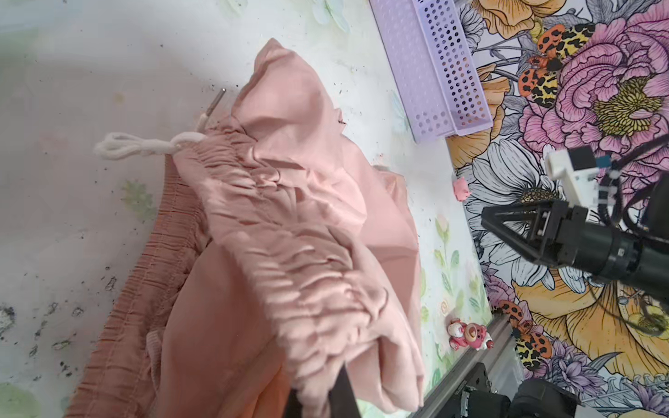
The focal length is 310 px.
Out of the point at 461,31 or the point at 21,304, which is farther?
the point at 461,31

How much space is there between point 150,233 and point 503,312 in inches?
31.84

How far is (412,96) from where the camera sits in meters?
0.60

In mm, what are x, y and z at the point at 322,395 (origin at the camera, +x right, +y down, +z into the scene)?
(-3, 40, 72)

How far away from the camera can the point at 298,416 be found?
0.231ft

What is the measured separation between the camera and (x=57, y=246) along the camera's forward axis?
0.20 m

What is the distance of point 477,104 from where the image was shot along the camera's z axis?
2.432 ft

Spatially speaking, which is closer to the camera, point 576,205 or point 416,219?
point 576,205

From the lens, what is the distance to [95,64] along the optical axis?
0.794ft

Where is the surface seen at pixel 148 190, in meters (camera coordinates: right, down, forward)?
(-0.156, -0.014, 0.252)

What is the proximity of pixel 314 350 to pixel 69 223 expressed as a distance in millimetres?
227

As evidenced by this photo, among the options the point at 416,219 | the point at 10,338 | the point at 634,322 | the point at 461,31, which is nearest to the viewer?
the point at 10,338

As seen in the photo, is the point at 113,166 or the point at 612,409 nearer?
the point at 113,166

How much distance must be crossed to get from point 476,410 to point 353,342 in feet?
1.74

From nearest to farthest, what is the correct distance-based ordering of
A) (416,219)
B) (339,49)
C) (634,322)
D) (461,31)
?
(339,49)
(416,219)
(634,322)
(461,31)

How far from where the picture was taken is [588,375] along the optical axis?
68.1 cm

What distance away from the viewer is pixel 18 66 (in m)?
0.21

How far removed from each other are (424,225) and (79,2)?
0.53m

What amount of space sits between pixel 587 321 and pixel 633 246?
0.41 m

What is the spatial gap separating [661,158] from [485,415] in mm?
523

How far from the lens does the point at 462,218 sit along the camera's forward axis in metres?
0.70

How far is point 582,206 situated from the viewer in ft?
1.21

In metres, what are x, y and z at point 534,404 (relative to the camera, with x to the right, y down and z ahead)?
(0.271, 0.248, 0.440)
